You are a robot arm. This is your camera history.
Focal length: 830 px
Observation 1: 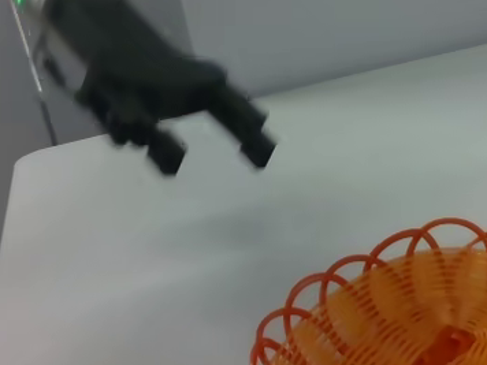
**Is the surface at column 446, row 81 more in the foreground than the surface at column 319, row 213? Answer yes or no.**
No

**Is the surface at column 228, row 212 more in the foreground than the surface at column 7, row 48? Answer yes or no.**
Yes

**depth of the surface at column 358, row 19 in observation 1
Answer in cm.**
89.0

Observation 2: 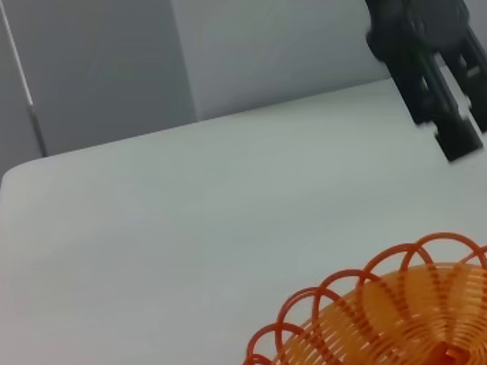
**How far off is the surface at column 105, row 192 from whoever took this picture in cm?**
74.8

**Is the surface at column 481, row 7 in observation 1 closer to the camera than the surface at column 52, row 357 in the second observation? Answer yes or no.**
No

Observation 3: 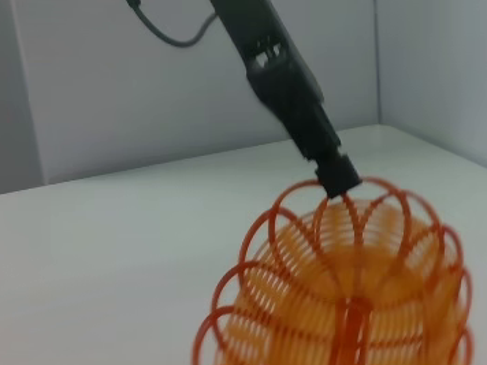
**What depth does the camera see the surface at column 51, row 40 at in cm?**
85.4

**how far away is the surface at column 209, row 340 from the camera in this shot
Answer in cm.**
54.3

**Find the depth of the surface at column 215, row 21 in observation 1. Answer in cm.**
87.0

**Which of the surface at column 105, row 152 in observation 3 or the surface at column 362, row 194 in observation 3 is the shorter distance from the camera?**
surface at column 362, row 194 in observation 3

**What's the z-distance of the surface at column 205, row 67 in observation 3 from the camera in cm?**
90.8

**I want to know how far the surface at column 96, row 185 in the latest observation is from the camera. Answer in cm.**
86.9

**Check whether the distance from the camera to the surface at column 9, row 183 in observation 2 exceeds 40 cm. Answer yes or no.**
Yes

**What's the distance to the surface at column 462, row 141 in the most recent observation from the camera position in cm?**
84.4

